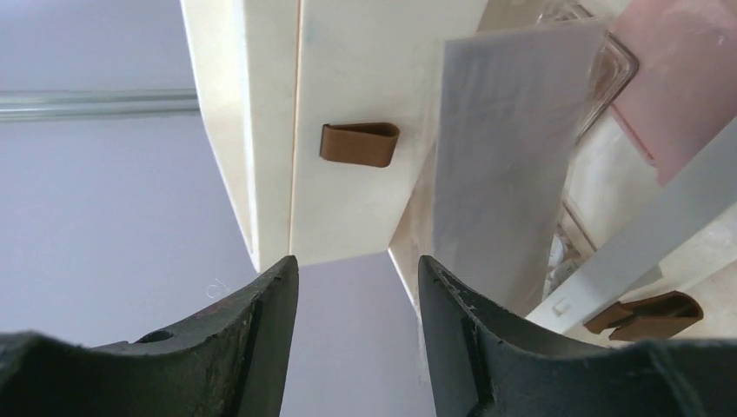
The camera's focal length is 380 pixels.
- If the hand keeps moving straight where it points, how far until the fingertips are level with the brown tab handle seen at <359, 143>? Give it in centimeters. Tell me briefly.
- 6.0 centimetres.
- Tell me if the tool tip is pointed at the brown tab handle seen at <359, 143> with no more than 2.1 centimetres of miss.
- Yes.
